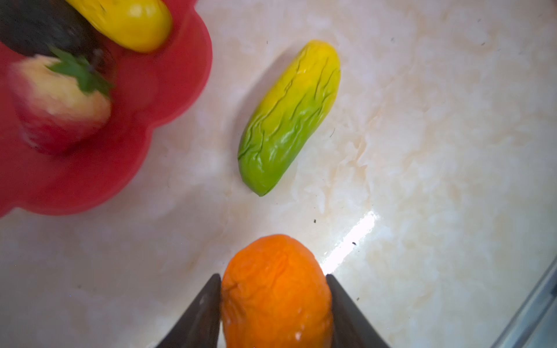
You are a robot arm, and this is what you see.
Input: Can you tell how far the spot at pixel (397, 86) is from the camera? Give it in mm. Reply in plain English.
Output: The spot at pixel (397, 86) sits 201 mm from the camera.
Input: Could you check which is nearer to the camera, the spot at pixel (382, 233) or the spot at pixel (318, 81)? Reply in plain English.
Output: In the depth comparison of the spot at pixel (382, 233) and the spot at pixel (318, 81), the closer one is the spot at pixel (318, 81).
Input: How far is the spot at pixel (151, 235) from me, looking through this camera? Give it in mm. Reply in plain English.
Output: The camera sees the spot at pixel (151, 235) at a depth of 166 mm.
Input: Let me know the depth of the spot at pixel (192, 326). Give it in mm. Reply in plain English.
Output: The spot at pixel (192, 326) lies at roughly 64 mm from the camera.
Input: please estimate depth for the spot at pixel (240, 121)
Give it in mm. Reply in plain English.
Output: The camera sees the spot at pixel (240, 121) at a depth of 183 mm.
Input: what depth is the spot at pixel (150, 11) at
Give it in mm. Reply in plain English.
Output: Seen from the camera, the spot at pixel (150, 11) lies at a depth of 150 mm.
